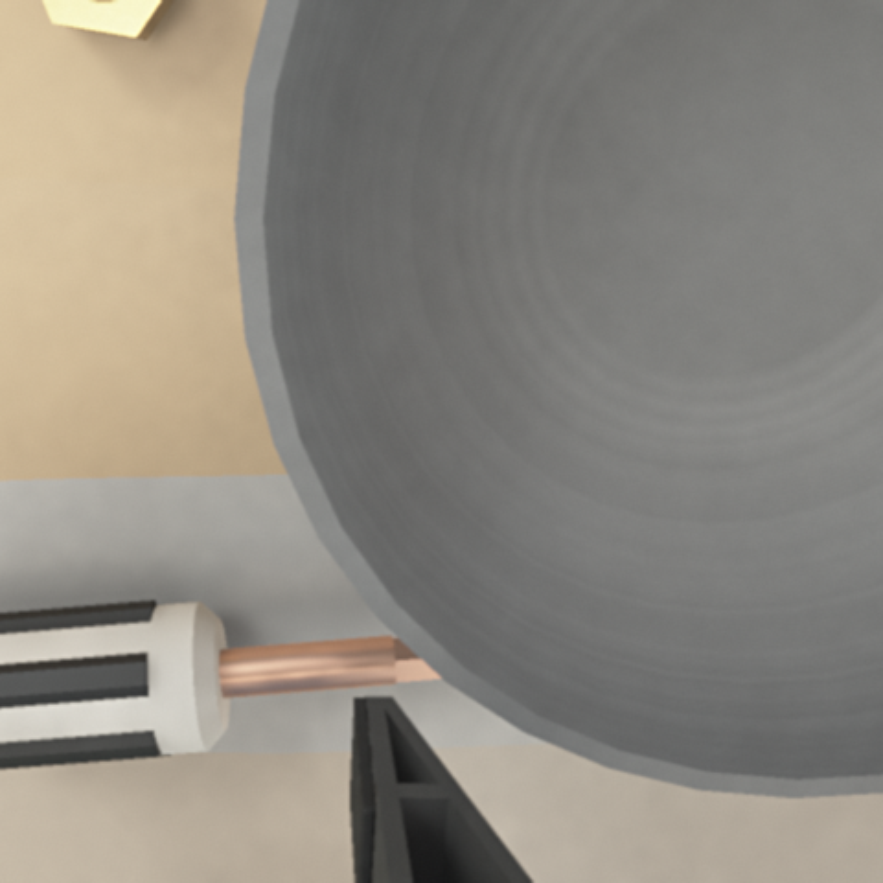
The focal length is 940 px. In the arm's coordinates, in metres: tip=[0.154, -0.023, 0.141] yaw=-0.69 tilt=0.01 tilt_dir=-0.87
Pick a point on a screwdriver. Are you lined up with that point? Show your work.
Screwdriver: at (105, 683)
Going straight down, the gripper lands at: (137, 561)
Gap right in the image ~ -0.001 m
Gap up in the image ~ -0.008 m
Image right, in the arm's axes = (cos(yaw), sin(yaw)) = (cos(-0.69), sin(-0.69)) = (0.771, -0.637)
Image up, in the arm's axes = (-sin(yaw), cos(yaw)) = (0.637, 0.771)
Move = gap right * image right + gap up * image up = -0.001 * (0.771, -0.637) + (-0.008) * (0.637, 0.771) = (-0.006, -0.006) m
Target = tip + move = (0.154, -0.023) + (-0.006, -0.006) = (0.148, -0.029) m
Distance to move = sqrt((-0.006)**2 + (-0.006)**2) = 0.008 m
Lined up (within 0.02 m)? 0.008 < 0.02, so yes
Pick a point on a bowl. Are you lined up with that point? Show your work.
Bowl: at (692, 366)
Going straight down, the gripper lands at: (137, 561)
Gap right in the image ~ 0.090 m
Gap up in the image ~ 0.038 m
Image right, in the arm's axes = (cos(yaw), sin(yaw)) = (cos(-0.69), sin(-0.69)) = (0.771, -0.637)
Image up, in the arm's axes = (-sin(yaw), cos(yaw)) = (0.637, 0.771)
Move = gap right * image right + gap up * image up = 0.090 * (0.771, -0.637) + 0.038 * (0.637, 0.771) = (0.094, -0.028) m
Target = tip + move = (0.154, -0.023) + (0.094, -0.028) = (0.248, -0.051) m
Distance to move = sqrt(0.094**2 + (-0.028)**2) = 0.098 m
Lined up (within 0.02 m)? 0.098 >= 0.02, so no
